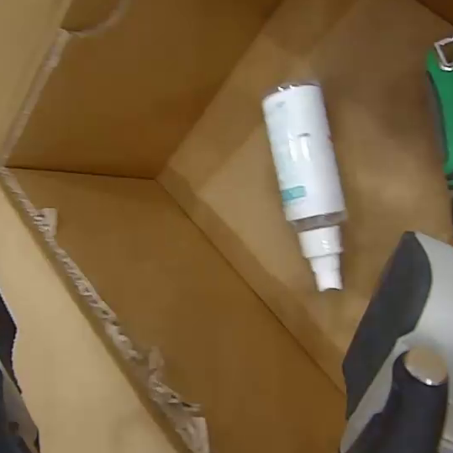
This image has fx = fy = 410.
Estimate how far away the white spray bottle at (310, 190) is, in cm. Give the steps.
True size ≈ 13.7 cm
Endpoints: (288, 85), (332, 290)
Size in the image = √((332 - 288)² + (290 - 85)²) = 210 px
Distance = focal length × true size / size in the image = 410 × 13.7 / 210 = 26.7 cm
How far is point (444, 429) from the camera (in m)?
0.072
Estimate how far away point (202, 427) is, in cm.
18.5
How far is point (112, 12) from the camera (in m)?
0.209
